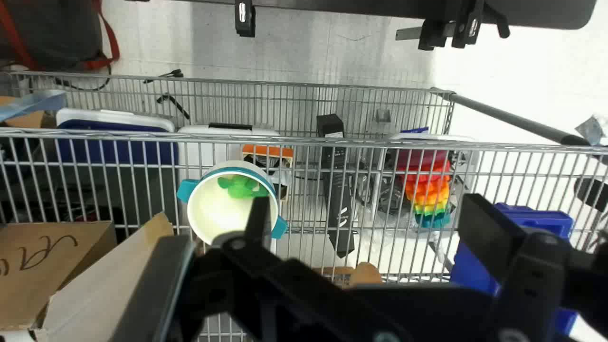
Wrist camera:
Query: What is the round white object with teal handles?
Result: It is a bowl-like container, or pot, with a handle on each side.
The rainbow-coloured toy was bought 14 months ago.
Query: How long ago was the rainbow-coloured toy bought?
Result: 14 months ago
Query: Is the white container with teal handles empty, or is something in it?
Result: It is not empty, as something bright green is inside it.
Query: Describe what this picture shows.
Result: A view past dark gripper parts shows wire baskets, a white pot with teal handles holding something green, a rainbow-coloured toy, a long black box, blue containers and cardboard.
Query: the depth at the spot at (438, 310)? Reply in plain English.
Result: Depth: 87 millimeters.
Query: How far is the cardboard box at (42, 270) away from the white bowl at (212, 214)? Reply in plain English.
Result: 213 millimeters or so.
